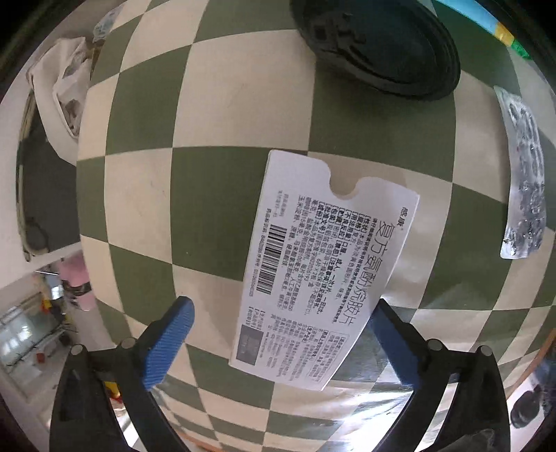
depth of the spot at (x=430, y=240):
82 mm.
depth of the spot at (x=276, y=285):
97 mm.
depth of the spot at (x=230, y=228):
102 mm.
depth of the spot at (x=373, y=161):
80 mm.
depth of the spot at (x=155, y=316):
133 mm.
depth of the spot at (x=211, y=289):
114 mm.
